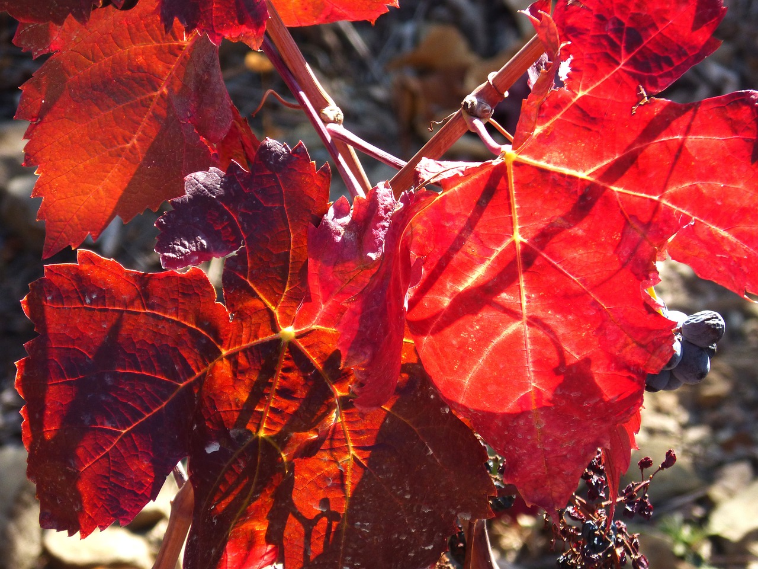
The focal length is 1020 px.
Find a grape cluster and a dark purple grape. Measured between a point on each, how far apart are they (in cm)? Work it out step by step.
Grape cluster: pixel (688, 349), depth ≈ 31.8 cm
Dark purple grape: pixel (703, 328), depth ≈ 31.3 cm
Difference in the image plane ≈ 0.8 cm
Depth difference = 31.8 - 31.3 = 0.5 cm
Total distance = sqrt(difference in the image plane^2 + depth difference^2) = sqrt(0.8^2 + 0.5^2) = 0.9 cm
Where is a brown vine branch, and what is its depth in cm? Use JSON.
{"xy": [459, 122], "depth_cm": 28.4}
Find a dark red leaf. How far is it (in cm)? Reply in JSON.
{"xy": [112, 384], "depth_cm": 28.0}
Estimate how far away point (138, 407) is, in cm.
28.2
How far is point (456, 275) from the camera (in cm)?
27.0
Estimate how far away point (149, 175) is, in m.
0.32
